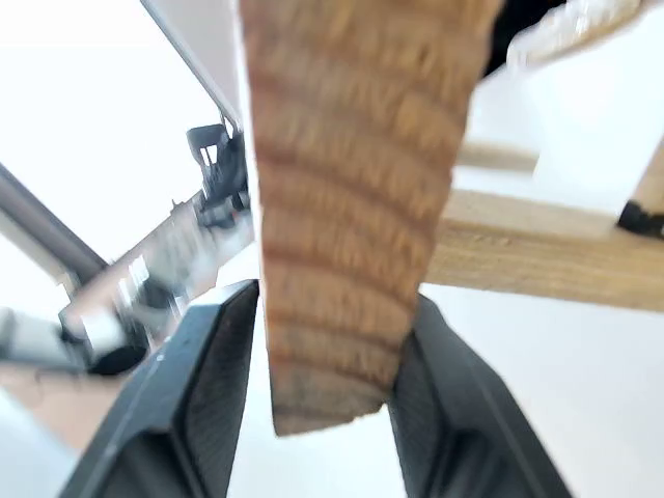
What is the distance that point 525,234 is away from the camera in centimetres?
9.1

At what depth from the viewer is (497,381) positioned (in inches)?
2.37

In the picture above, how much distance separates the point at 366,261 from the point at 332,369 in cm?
2.7

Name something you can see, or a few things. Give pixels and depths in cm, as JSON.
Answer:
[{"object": "crossbar", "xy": [540, 254], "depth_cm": 9.4}]

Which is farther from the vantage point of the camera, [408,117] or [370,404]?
[370,404]

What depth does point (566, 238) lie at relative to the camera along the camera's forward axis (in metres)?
0.093

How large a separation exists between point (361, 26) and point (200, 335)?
0.209ft

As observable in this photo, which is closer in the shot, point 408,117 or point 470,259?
point 408,117

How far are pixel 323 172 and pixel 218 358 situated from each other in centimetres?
4.3

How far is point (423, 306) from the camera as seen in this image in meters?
0.075

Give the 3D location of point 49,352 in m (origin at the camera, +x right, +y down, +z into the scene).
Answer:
(-0.310, 0.097, 0.357)

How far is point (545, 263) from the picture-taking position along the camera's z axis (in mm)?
95

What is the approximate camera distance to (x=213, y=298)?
0.257 ft

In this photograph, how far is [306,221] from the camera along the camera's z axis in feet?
0.204

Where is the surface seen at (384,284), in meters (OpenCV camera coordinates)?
(0.013, 0.004, 0.066)

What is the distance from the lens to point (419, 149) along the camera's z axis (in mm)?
61

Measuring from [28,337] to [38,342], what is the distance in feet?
0.038

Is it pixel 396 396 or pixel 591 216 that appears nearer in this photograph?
pixel 396 396
